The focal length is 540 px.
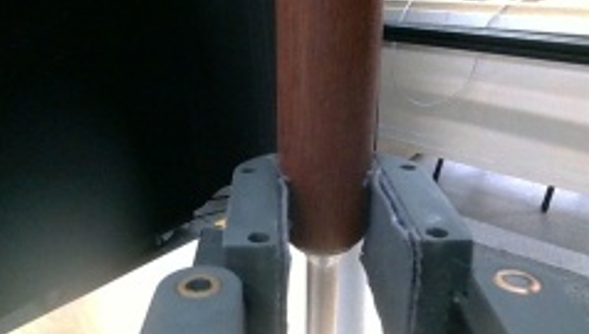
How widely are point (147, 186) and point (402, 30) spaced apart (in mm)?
865

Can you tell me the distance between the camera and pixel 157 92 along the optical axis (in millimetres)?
1559

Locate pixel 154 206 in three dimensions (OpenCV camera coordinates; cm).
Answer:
(-43.4, 12.2, 165.0)

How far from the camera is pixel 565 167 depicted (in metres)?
1.468

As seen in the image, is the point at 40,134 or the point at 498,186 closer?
the point at 40,134

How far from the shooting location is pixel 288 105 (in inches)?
3.64

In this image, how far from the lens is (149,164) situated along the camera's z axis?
160.2 centimetres

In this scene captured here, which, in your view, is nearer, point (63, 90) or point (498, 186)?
point (63, 90)

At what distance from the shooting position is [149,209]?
1.639 metres

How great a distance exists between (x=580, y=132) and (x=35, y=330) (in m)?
1.346

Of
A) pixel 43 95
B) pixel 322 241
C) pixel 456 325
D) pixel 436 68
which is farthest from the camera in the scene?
pixel 436 68

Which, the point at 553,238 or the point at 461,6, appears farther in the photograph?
the point at 553,238

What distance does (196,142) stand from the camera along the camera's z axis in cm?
170.1

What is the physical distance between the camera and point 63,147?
1.404 m

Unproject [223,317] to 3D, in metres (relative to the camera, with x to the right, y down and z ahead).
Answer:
(-0.009, 0.018, 0.065)

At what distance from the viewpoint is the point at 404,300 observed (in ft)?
0.265

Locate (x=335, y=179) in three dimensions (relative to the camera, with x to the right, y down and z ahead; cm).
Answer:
(0.7, 0.2, 9.4)

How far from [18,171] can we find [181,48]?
0.570 m

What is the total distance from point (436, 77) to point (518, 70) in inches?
10.18

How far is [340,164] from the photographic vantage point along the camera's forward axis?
9.4 cm

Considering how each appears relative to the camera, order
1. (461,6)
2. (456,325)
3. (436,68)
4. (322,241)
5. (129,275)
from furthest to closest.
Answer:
1. (436,68)
2. (461,6)
3. (129,275)
4. (322,241)
5. (456,325)

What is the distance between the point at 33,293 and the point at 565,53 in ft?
4.615

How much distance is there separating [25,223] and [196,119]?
1.896ft
